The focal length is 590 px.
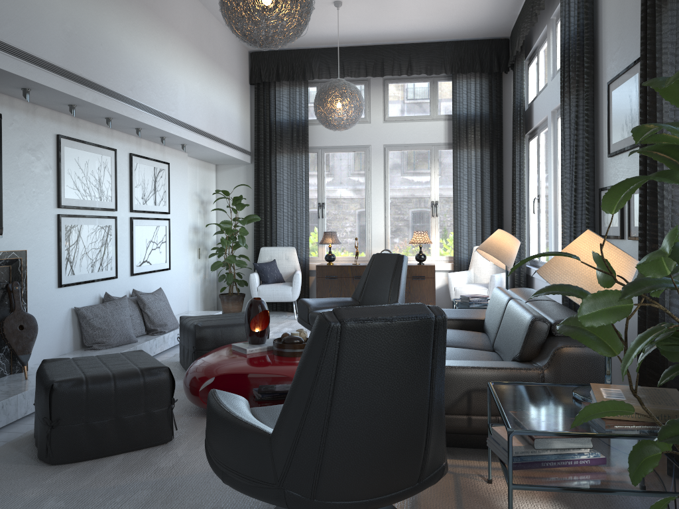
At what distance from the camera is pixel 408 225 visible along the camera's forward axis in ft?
24.0

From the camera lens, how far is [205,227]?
7291 mm

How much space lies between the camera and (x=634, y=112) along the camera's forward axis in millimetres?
3201

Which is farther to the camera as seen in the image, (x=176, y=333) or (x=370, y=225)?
(x=370, y=225)

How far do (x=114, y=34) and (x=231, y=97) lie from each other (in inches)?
102

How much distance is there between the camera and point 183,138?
17.9 ft

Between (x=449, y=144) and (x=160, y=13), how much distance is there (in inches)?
147

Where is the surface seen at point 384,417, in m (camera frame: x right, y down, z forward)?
(0.13, 0.52, 1.64)

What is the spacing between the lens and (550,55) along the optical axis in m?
5.33

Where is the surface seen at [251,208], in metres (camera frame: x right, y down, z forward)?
(-1.13, -0.29, 7.58)

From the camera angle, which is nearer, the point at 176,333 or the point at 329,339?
the point at 329,339

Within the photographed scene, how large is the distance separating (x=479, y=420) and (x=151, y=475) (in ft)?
4.61

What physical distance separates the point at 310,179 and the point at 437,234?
1.75 m

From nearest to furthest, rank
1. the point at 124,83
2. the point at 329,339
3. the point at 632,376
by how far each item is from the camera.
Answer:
the point at 329,339
the point at 632,376
the point at 124,83

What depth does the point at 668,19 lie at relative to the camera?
2.45m

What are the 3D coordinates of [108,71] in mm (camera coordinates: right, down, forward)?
(-1622, -1121, 4123)

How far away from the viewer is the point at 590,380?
2440 millimetres

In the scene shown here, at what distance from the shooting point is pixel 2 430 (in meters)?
3.06

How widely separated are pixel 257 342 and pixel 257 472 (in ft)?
6.04

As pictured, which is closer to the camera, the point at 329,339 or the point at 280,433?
the point at 329,339

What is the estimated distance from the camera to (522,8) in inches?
234

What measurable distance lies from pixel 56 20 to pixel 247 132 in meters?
3.89

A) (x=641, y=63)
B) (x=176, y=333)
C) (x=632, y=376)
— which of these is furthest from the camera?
(x=176, y=333)
